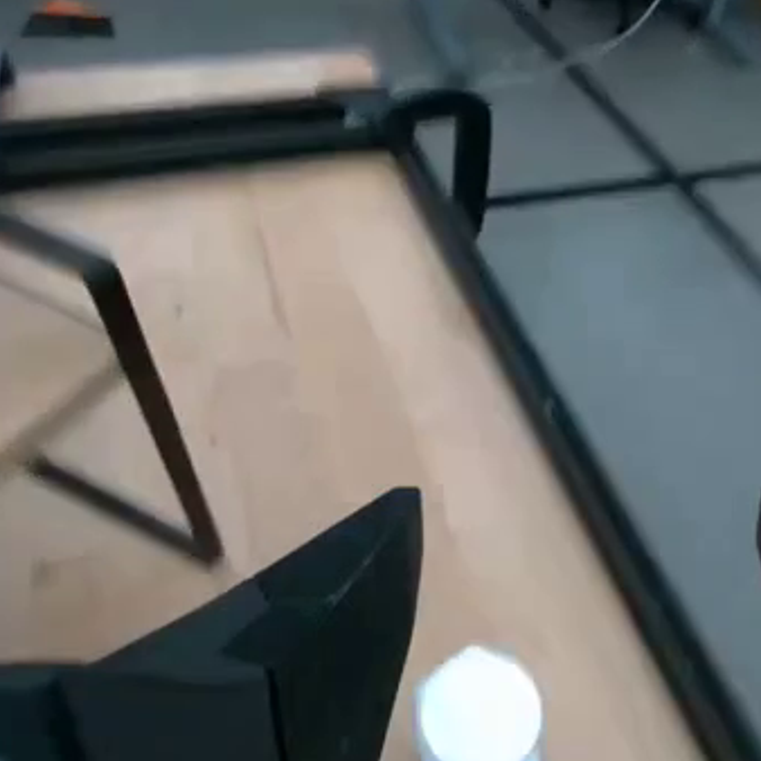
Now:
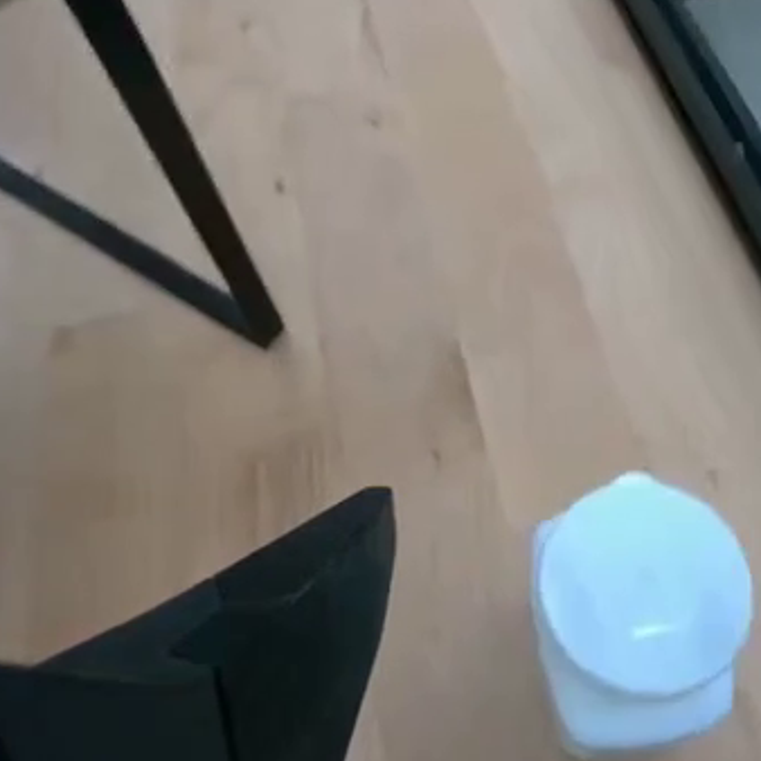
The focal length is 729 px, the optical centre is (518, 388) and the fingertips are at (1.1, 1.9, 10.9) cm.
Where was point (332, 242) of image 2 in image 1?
[256, 482]
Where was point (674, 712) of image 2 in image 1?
out of view
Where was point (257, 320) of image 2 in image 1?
[205, 544]
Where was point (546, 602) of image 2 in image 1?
[424, 730]
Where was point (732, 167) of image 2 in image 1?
[547, 420]
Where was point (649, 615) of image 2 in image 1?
[484, 730]
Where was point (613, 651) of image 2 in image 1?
[464, 753]
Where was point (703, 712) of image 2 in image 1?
out of view
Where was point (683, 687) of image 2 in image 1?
out of view
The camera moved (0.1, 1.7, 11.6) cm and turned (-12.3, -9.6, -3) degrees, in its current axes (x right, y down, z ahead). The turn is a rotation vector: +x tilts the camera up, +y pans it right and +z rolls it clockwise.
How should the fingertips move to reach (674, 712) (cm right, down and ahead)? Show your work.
Same point in image 1: out of view, so can't triangulate
Depth ≈ 13.5 cm
Right of the camera = (x − centre x) × depth / focal length = (674 − 518) × 13.5 / 729 = 2.9 cm
Down from the camera = (y − centre y) × depth / focal length = (712 − 388) × 13.5 / 729 = 6.0 cm
Offset = (right, down, depth) − fingertips = (2.9, 6.0, 13.5) − (1.1, 1.9, 10.9) = (1.8, 4.1, 2.6) cm
Between the fingers? no
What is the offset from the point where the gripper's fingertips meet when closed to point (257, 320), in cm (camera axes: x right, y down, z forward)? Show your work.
Same point in image 1: (205, 544)
Lens distortion: small
Corrected for the turn = (205, 544) rotated by (12.3, 9.6, 3) degrees = (343, 369)
Parallax in x = 343 − 257 = 86 px
Pixels from centre = 343 − 518 = -175 px
Depth = (focal length × move right − pixels from centre × move ahead) / parallax = (729 × 0.1 − (-175) × 11.6) / 86 = (72.9 − (-2030)) / 86 = 2102.9 / 86 = 24.5 cm
Right of the camera = (x − centre x) × depth / focal length = (257 − 518) × 24.5 / 729 = -8.8 cm
Down from the camera = (y − centre y) × depth / focal length = (320 − 388) × 24.5 / 729 = -2.3 cm
Offset = (right, down, depth) − fingertips = (-8.8, -2.3, 24.5) − (1.1, 1.9, 10.9) = (-9.9, -4.2, 13.6) cm
Between the fingers? no
